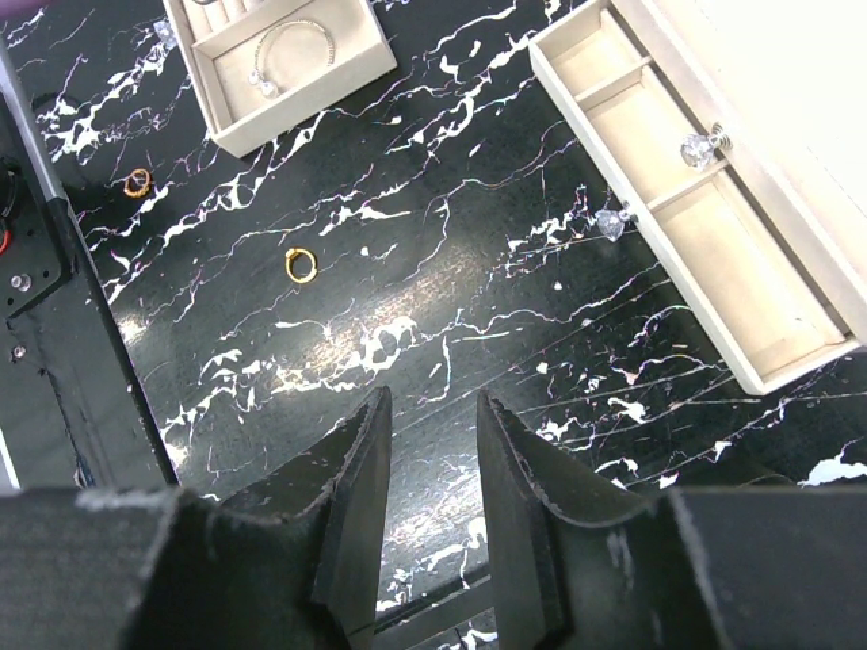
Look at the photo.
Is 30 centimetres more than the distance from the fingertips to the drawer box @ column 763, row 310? yes
